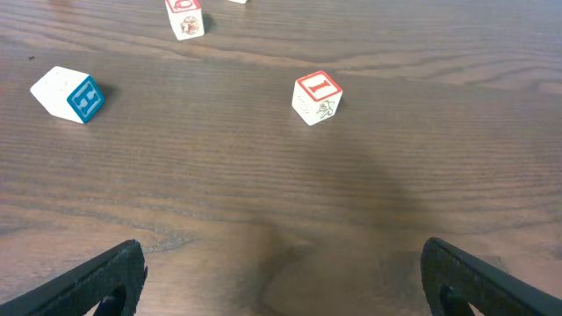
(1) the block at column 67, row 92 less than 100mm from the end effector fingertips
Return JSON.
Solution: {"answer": false}
